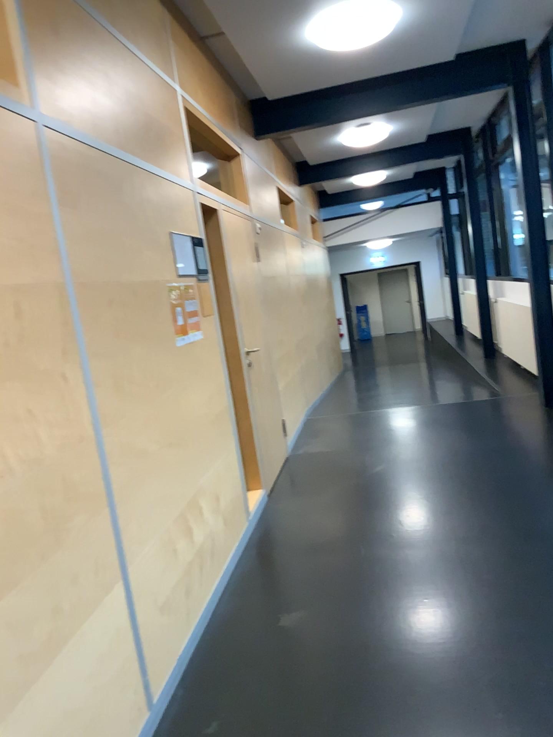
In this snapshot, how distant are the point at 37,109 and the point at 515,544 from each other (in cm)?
277

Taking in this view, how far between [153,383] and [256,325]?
90.7 inches

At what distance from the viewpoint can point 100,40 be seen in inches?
98.6

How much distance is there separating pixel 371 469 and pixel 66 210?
10.2 ft

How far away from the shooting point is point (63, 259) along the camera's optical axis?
195 cm

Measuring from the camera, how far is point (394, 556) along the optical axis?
3.08 metres

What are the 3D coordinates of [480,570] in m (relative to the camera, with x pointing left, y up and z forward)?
(-0.94, -0.96, 2.80)

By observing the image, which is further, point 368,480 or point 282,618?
point 368,480

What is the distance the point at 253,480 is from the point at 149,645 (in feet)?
6.92

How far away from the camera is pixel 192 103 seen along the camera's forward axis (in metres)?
3.88

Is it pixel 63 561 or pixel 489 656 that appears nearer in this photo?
pixel 63 561

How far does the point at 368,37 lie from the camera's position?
417cm

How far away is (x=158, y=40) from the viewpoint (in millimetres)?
3283

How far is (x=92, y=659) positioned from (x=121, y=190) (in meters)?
1.75

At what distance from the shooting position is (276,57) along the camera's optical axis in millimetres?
4414

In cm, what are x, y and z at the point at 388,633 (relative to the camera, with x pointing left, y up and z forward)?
(-45, -108, 242)

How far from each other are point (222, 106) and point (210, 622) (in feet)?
11.8

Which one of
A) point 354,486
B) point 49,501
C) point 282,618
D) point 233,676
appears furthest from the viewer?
point 354,486

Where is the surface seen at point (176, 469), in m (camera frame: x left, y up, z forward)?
(0.44, -0.48, 2.72)

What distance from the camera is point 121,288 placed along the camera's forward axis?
2.40m

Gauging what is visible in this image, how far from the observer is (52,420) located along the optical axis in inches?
70.1

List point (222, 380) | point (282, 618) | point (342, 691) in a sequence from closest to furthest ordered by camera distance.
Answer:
point (342, 691) < point (282, 618) < point (222, 380)

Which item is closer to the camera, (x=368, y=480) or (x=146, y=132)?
(x=146, y=132)
